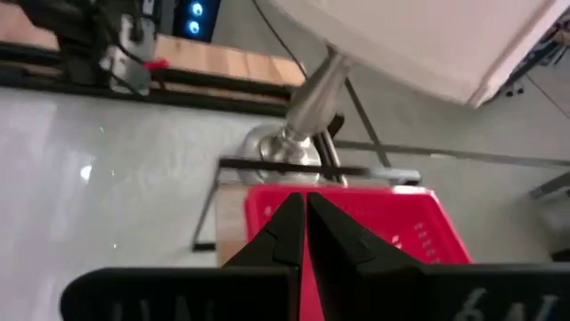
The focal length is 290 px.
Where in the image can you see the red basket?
[374,226]

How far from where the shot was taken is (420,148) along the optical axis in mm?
1939

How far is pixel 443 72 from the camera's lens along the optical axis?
0.185 meters

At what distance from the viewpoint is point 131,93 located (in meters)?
0.421

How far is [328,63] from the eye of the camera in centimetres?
30.8

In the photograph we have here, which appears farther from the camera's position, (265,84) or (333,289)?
(265,84)

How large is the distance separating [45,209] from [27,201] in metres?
0.021

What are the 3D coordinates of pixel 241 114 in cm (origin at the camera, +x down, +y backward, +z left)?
(-7.8, -49.3, 7.2)

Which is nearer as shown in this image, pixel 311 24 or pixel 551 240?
pixel 311 24

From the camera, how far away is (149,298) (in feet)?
0.117

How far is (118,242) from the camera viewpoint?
0.316 m

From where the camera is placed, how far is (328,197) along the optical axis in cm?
20.7

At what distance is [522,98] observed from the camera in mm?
3160

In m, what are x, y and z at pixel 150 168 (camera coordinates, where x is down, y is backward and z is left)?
(0.010, -0.379, 0.176)

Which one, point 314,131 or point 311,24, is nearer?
point 311,24

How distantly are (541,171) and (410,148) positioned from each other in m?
1.388

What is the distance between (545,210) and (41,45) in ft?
9.120

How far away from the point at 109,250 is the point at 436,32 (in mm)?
356
